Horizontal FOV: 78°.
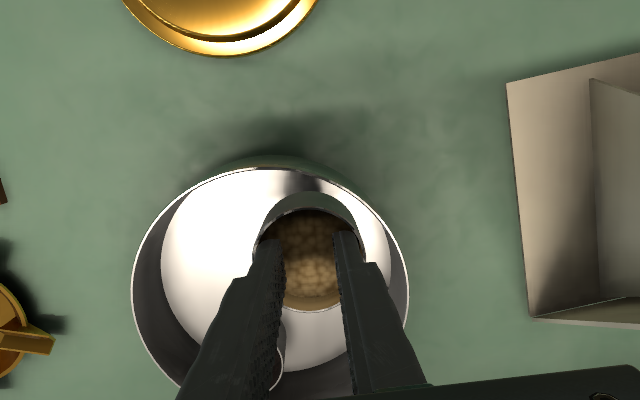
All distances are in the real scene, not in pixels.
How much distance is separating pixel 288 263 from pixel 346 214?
0.041 metres

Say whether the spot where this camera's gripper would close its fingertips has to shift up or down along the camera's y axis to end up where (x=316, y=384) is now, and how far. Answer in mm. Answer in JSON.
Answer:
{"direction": "down", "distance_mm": 114}

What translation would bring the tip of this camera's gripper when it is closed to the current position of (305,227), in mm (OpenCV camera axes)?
(-2, -15, 1)

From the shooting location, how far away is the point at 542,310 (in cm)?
32.4

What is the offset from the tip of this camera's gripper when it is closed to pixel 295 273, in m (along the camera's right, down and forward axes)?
(-0.008, 0.010, 0.007)

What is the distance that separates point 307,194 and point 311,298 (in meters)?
0.058

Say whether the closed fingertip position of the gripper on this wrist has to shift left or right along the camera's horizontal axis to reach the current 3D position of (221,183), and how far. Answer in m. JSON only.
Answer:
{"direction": "left", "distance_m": 0.067}

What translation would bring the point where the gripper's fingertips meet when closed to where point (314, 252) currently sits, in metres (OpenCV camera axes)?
(0.003, -0.002, 0.004)

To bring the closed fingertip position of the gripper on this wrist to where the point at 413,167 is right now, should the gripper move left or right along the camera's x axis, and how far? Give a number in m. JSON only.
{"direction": "right", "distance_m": 0.076}

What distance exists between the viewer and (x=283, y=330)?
308mm

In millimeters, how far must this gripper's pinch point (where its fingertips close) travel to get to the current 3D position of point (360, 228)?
102

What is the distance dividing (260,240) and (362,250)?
0.180 ft

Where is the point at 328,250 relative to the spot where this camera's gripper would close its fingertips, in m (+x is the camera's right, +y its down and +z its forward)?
(0.010, -0.003, 0.004)

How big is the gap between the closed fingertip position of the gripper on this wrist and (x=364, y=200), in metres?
0.060

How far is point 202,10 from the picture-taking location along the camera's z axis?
244 millimetres

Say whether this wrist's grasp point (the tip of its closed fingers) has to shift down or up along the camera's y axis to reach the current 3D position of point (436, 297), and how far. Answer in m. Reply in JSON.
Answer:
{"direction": "down", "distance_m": 0.050}

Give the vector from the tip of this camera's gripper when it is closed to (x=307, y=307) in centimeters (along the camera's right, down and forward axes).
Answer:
(-0.1, 2.7, 0.2)

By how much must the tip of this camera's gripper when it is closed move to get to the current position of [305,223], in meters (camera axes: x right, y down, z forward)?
(-0.002, -0.017, 0.001)

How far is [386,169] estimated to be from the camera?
294 mm

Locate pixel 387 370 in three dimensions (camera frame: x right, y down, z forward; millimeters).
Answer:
(16, 41, 94)
